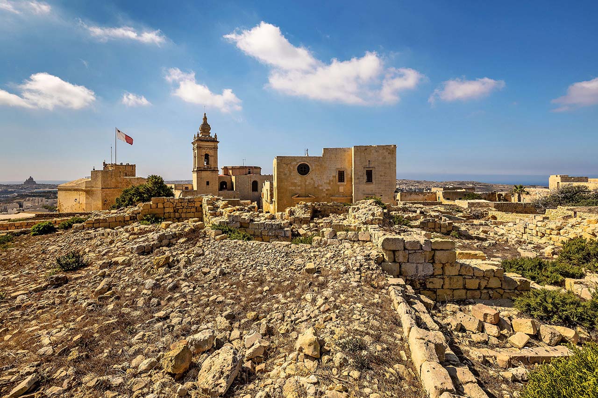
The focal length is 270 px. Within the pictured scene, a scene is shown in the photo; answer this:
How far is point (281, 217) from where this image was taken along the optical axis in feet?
39.4

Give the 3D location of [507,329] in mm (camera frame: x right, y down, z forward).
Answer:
(3839, 2407, 4879)

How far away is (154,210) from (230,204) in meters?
3.17

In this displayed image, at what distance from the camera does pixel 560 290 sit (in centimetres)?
605

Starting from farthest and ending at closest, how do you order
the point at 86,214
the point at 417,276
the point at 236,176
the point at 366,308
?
1. the point at 236,176
2. the point at 86,214
3. the point at 417,276
4. the point at 366,308

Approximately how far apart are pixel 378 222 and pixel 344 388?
6759 millimetres

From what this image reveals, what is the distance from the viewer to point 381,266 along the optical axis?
593cm

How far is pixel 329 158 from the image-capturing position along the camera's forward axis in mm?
23078

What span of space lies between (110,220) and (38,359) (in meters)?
8.49

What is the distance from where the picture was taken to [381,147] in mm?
22406

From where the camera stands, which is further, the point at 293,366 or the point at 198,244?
the point at 198,244

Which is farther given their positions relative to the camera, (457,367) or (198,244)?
(198,244)

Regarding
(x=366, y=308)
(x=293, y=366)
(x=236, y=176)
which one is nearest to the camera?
(x=293, y=366)

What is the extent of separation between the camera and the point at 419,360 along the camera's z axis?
10.2 ft

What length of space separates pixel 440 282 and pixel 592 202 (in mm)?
21379

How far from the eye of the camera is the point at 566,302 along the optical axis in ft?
16.3

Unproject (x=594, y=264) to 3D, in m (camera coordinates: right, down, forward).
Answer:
(8.16, 1.82, 7.32)

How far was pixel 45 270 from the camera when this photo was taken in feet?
21.8

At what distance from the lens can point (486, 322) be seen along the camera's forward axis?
502 cm

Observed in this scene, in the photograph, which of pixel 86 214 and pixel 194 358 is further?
pixel 86 214

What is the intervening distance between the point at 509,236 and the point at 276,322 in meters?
13.3

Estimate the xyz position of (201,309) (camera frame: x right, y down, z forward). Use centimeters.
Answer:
(-163, 186, 445)

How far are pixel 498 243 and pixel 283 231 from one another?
30.2 feet
